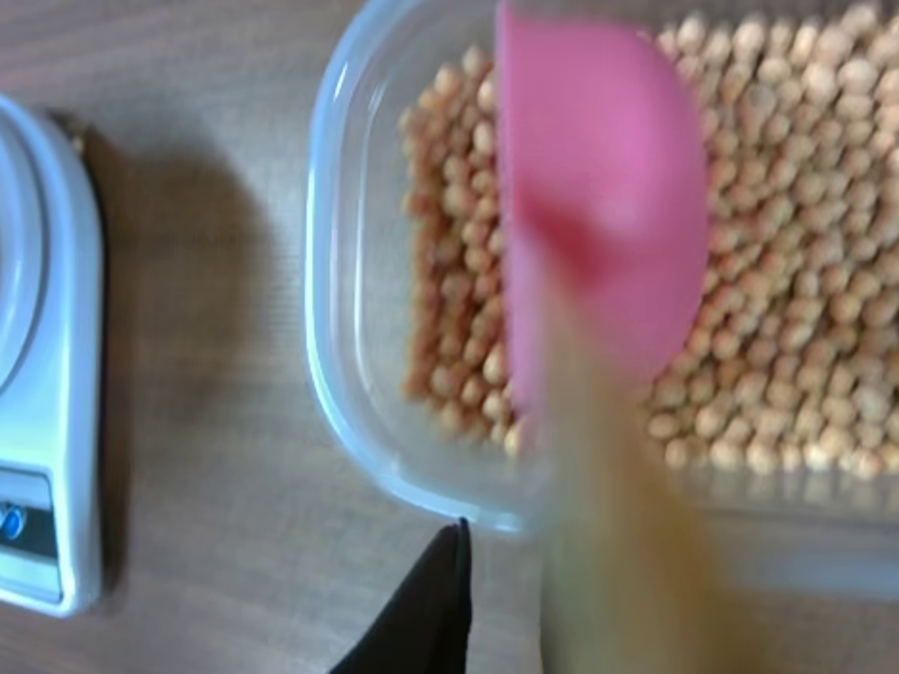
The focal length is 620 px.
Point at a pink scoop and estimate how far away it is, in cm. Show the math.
Position in the image: (600, 127)
Edges: (597, 23), (610, 358)
Apparent size = √((610 − 597)² + (358 − 23)²) = 335 px
Actual size ≈ 6.5 cm
Depth = focal length × actual size ÷ apparent size = 620 × 6.5 ÷ 335 = 12.0 cm
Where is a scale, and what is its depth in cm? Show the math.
Position in the image: (0, 510)
Edges: (1, 96), (1, 598)
Apparent size = 598 − 96 = 502 px
Actual size ≈ 21.5 cm
Depth = focal length × actual size ÷ apparent size = 620 × 21.5 ÷ 502 = 26.6 cm
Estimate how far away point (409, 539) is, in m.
0.206
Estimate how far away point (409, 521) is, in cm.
20.6
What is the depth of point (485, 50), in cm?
13.7
